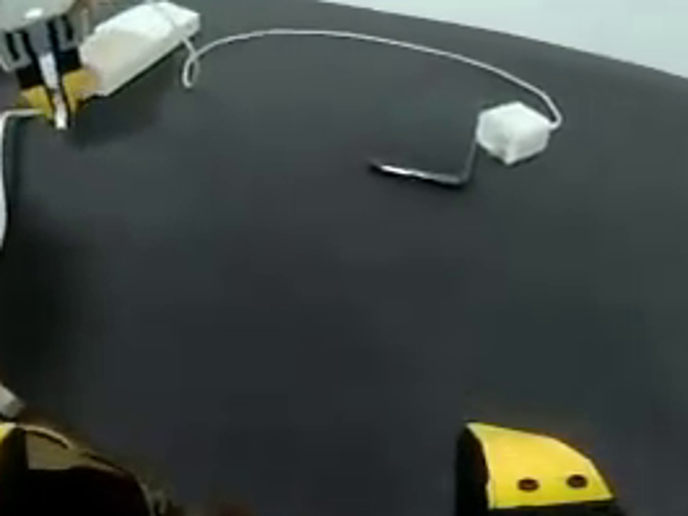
Say which is nearer to the lens: pixel x=432, y=475 or pixel x=125, y=102.
A) pixel x=125, y=102
B) pixel x=432, y=475
B)
what depth is pixel x=118, y=273 at
A) 30 centimeters
B) 16 centimeters
A)
Which is further into the scene, pixel x=286, y=130 or pixel x=247, y=483?
A) pixel x=286, y=130
B) pixel x=247, y=483
A)
Estimate the camera's range to pixel x=530, y=71.
A) 287 centimeters
B) 99 centimeters
C) 58 centimeters
D) 169 centimeters
C)
How much distance separates the camera from pixel x=279, y=395?
A) 25 centimeters
B) 48 centimeters
A)
